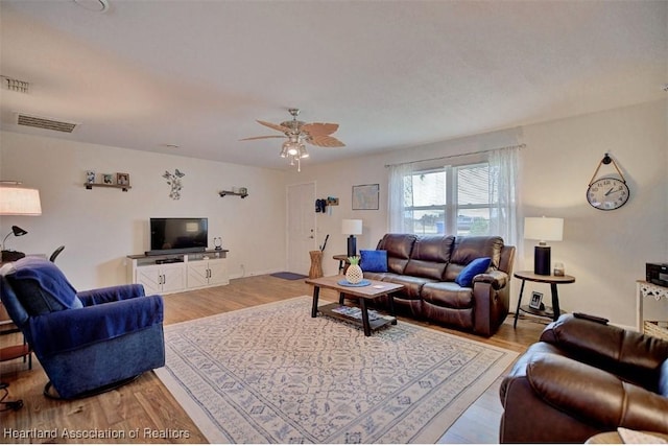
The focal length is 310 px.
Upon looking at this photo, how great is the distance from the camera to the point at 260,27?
1889 mm

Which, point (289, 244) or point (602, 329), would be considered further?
point (289, 244)

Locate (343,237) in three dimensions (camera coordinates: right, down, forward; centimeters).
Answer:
(20, 30, 621)

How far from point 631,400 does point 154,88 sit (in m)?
3.59

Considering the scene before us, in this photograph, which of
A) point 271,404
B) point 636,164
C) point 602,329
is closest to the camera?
point 602,329

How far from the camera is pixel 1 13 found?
1753 mm

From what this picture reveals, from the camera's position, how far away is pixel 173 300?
15.5 feet

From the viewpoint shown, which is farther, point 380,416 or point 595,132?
point 595,132

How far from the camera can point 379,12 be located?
1.75 meters

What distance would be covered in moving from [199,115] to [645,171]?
15.7ft

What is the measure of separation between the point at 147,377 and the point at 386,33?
3.04 metres

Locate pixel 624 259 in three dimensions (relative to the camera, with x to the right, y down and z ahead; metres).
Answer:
(3.13, 0.39, 3.30)

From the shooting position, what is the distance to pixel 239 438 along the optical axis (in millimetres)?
1715

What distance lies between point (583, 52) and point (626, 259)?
93.6 inches

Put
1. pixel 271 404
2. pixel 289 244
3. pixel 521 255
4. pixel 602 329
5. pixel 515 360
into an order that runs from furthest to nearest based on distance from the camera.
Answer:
pixel 289 244
pixel 521 255
pixel 515 360
pixel 271 404
pixel 602 329

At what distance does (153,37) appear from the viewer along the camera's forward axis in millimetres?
1976

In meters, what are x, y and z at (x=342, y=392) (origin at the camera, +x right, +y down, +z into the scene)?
(0.06, 1.20, 2.17)

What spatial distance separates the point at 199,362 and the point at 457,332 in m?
2.60

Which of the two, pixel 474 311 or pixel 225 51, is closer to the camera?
pixel 225 51

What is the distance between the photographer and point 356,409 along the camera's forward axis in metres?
1.96

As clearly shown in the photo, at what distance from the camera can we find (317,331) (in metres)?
3.31

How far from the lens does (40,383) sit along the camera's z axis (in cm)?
229

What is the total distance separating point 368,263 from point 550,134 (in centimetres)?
281
